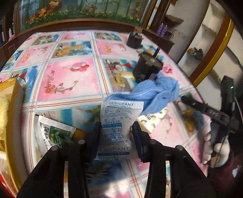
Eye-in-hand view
Say the depth of the crumpled blue towel at x=154, y=94. I need it in cm. A rough figure will do. Answer in a sentence.
The distance from the camera to the crumpled blue towel at x=154, y=94 is 15 cm.

Quick one: depth of the green-printed sachet at x=56, y=135, in cm? A rough figure will do. Answer in a sentence.
The camera is separated from the green-printed sachet at x=56, y=135 by 10 cm.

Where along the depth axis is the lemon-print tissue pack at x=153, y=120, counting from the camera, in cm? A rough figure will do. Answer in a sentence.
Judging by eye, the lemon-print tissue pack at x=153, y=120 is 14 cm from the camera.

